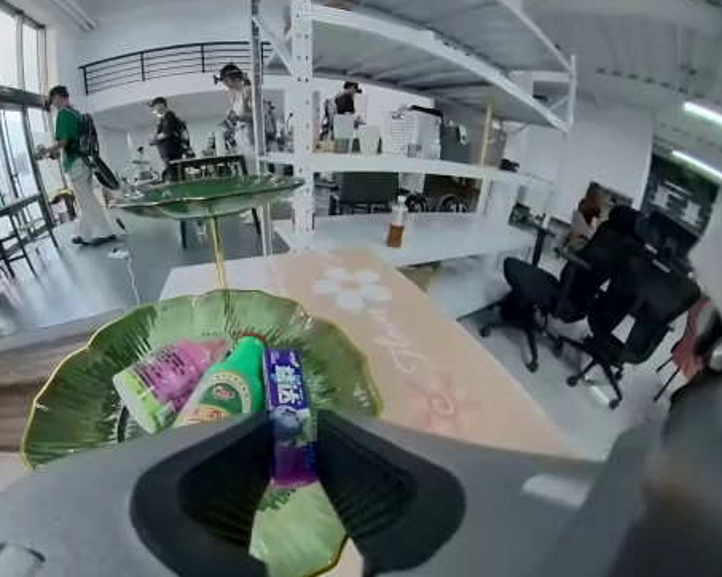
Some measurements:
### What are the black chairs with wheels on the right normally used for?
They are normally used for sitting on, usually at a desk, and they can be rolled around.

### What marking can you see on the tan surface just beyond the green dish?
It has a white flower design printed on it, along with some white cursive lettering and a reddish drawing.

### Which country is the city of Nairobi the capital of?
Nairobi is the capital of Kenya.

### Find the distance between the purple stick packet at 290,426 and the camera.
0.10 metres

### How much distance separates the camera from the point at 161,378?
0.09 metres

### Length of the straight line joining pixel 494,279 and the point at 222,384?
2.35 metres

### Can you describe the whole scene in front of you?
Your gripper is over a leaf-like green dish with a gold rim, which holds a pink container, a green bottle and a purple packet. Beyond it are a tan printed surface and white metal shelving. The room is large and bright, with several people standing in the background and black office chairs on the right.

